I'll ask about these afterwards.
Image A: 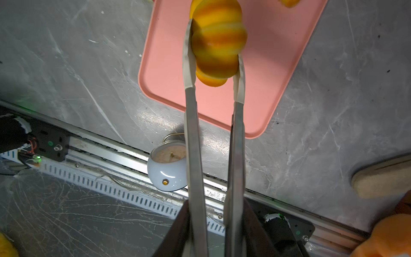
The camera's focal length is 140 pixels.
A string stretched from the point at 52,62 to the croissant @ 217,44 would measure 367 millimetres.
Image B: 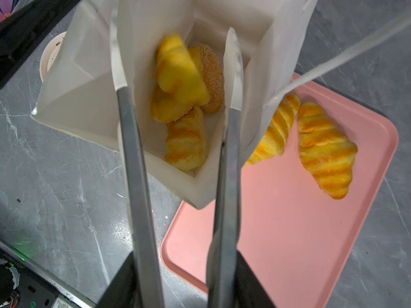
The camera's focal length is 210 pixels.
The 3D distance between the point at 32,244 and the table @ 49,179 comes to 114 millimetres.
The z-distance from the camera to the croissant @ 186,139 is 307 millimetres.
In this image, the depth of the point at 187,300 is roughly 377 millimetres.
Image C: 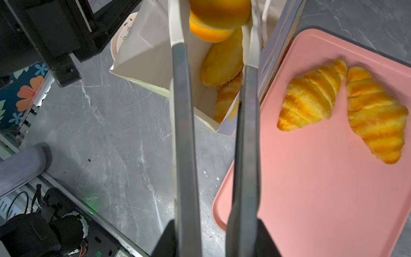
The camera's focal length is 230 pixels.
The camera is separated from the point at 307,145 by 400 millimetres.
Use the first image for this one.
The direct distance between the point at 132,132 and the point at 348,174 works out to 493 millimetres.
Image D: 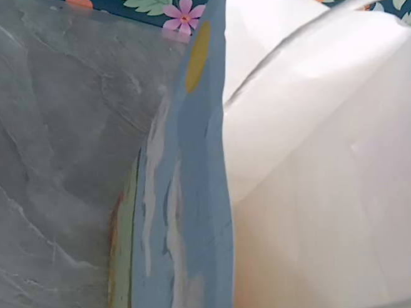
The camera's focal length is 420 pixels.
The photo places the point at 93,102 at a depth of 445 millimetres.
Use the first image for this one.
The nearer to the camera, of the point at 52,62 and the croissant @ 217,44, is the croissant @ 217,44.
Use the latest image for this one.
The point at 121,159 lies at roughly 425 millimetres from the camera.
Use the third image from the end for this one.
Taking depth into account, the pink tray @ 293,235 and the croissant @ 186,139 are 237 millimetres apart.
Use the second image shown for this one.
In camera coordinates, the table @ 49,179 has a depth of 376 millimetres.
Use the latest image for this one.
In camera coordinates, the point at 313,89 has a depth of 219 millimetres.
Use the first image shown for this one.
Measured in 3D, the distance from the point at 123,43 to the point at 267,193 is 428 millimetres.
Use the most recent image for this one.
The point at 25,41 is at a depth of 450 millimetres.
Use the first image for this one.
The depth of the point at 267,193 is 346 millimetres.
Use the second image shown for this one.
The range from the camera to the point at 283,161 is 387 millimetres.
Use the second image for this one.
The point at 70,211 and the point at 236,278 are 401 millimetres apart.
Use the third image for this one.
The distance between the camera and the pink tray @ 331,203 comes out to 388 millimetres.
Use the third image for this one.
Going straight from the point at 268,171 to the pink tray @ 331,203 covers 109 millimetres.
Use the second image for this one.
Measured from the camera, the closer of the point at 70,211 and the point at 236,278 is the point at 236,278.
